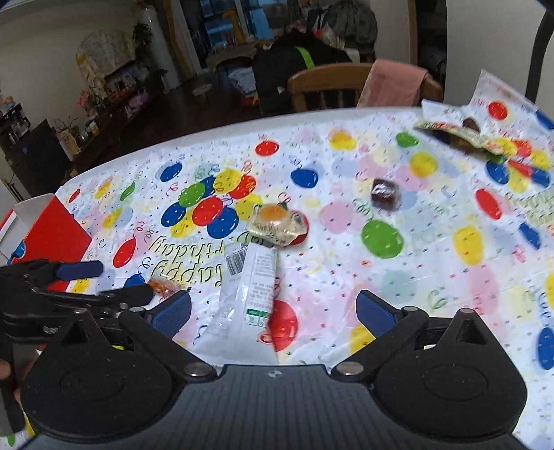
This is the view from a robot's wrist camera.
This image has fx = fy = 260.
**In terms of distance from the camera, does point x=329, y=52 exceed point x=153, y=221? (yes/no)**
Yes.

**What's the depth of point x=85, y=82 in this frame?**
7.3ft.

**Figure out whether point x=166, y=138 or point x=399, y=351 is nearer the camera.**
Point x=399, y=351.

**What distance separates point x=117, y=80 from the camera?**
9.3ft.

**please estimate depth for point x=383, y=282**
0.7ft.

**How far is point x=383, y=282 to point x=329, y=52?**
5.7ft.

